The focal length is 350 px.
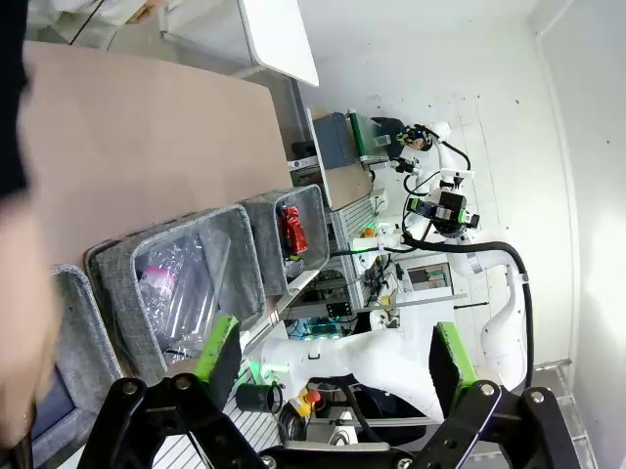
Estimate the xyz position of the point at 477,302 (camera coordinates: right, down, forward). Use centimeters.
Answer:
(161.3, 61.4, 318.2)

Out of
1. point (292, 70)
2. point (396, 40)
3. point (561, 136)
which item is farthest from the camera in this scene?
point (396, 40)

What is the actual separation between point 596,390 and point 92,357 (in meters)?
3.677

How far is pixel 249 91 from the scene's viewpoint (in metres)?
0.908

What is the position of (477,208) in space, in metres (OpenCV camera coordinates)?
(1.593, -0.301, 3.170)

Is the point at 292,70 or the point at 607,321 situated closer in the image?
the point at 292,70

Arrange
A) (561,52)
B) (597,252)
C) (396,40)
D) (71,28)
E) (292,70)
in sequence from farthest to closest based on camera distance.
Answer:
(396,40)
(597,252)
(561,52)
(292,70)
(71,28)

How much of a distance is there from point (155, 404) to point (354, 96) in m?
3.687

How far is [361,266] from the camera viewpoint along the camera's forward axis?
79.98 inches

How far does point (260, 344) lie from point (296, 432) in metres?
0.346

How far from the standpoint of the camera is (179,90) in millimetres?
642

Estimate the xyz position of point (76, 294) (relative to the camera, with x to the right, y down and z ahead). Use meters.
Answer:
(-0.250, 0.058, 0.315)

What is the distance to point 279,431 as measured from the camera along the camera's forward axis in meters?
1.013

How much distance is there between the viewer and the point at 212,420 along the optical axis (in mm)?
85

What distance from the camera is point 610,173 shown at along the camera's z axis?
1.886 metres

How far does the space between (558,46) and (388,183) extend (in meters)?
2.018

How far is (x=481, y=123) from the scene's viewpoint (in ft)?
9.768

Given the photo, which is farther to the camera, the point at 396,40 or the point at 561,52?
the point at 396,40

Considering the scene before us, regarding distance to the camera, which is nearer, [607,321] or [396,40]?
[607,321]

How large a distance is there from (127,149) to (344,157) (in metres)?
1.487

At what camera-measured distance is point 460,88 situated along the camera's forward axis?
2983 mm

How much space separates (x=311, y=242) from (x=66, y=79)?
29.63 inches

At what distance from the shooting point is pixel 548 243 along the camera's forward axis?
2.936 metres
